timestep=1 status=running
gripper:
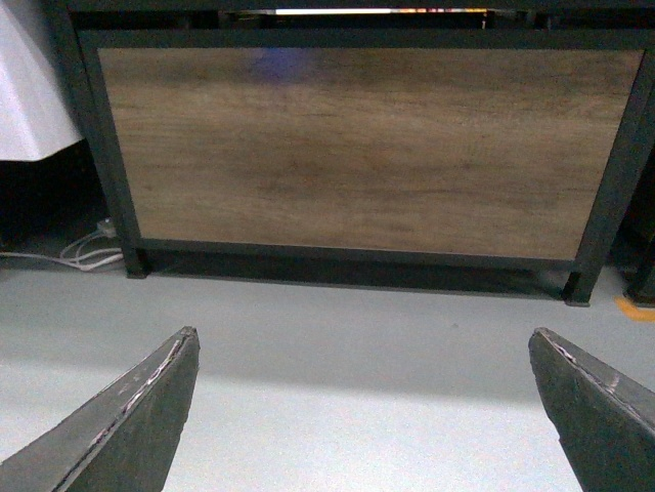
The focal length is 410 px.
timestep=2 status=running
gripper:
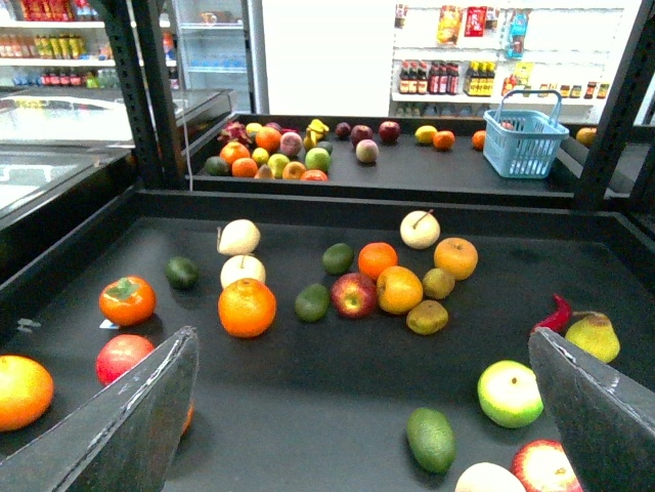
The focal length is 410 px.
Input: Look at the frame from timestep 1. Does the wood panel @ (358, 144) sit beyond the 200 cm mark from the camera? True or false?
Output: False
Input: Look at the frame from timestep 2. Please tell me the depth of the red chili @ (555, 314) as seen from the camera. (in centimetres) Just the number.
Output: 71.8
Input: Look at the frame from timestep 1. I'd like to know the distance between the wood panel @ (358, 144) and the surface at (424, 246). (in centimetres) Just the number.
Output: 26.8
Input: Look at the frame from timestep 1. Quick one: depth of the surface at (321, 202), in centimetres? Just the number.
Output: 85.9
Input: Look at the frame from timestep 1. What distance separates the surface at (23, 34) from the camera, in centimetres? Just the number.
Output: 74.0
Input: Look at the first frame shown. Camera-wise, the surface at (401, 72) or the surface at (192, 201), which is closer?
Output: surface at (401, 72)
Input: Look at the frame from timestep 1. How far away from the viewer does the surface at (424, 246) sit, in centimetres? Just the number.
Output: 89.0
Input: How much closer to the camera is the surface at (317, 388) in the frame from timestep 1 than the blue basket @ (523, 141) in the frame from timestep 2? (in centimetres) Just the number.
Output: 48.3
